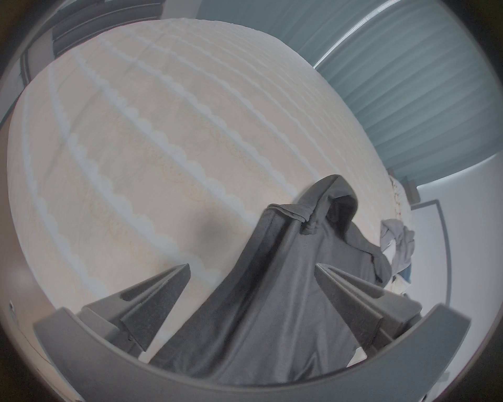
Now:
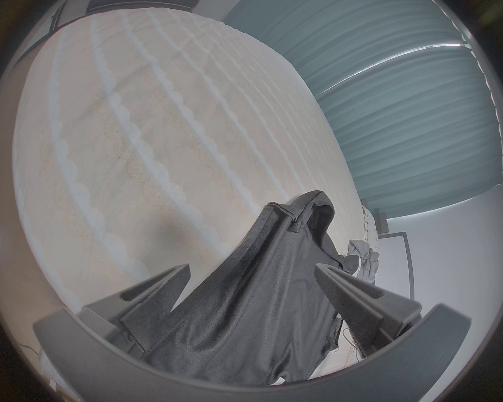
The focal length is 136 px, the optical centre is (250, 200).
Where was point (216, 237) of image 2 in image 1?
[200, 264]
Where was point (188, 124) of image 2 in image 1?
[148, 138]
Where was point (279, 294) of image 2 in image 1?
[294, 310]
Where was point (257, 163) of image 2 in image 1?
[245, 159]
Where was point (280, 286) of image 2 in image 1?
[294, 302]
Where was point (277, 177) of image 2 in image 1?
[277, 168]
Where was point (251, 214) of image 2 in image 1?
[244, 226]
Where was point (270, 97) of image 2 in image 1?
[255, 75]
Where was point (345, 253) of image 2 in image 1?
[377, 239]
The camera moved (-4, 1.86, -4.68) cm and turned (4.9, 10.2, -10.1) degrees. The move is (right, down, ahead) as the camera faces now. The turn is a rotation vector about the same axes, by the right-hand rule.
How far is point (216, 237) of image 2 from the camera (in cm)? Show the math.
Match in image 1: (200, 264)
Lens distortion: too large to triangulate
Estimated depth ~ 15.0 cm
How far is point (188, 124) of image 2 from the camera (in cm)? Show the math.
Match in image 1: (148, 138)
Lens distortion: too large to triangulate
Estimated depth ~ 15.2 cm
